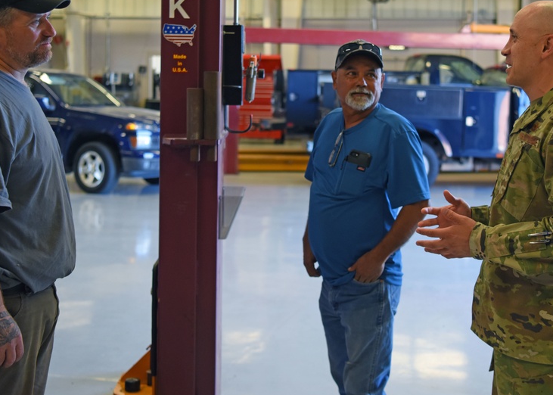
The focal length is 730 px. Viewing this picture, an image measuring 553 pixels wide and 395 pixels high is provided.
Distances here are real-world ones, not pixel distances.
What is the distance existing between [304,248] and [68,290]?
2755 mm

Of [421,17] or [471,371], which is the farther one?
[421,17]

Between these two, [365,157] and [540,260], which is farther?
[365,157]

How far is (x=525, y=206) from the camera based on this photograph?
202 centimetres

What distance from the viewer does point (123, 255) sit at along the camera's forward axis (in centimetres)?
642

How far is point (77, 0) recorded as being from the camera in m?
19.5

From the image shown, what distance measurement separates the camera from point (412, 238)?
732 cm

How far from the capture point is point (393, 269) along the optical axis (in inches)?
110

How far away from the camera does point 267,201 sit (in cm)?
945

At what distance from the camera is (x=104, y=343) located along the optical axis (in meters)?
4.29

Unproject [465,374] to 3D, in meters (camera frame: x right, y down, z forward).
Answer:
(1.01, 0.94, 3.94)

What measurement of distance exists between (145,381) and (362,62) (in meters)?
1.58

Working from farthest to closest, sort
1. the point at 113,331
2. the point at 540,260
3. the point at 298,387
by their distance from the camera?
the point at 113,331, the point at 298,387, the point at 540,260

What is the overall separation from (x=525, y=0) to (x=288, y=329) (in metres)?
15.7

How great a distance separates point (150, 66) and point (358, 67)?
17694 mm

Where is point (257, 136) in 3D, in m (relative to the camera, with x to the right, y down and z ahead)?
(-0.39, -1.24, 14.77)

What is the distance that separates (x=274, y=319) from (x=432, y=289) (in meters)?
1.48

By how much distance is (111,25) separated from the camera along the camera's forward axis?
1988 centimetres

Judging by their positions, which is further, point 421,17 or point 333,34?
point 421,17

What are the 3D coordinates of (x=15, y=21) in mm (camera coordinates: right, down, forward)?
(-756, -509, 2074)

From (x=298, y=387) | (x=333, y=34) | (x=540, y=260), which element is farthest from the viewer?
(x=333, y=34)

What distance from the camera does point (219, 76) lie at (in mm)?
2549

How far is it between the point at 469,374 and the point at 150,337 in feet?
6.18
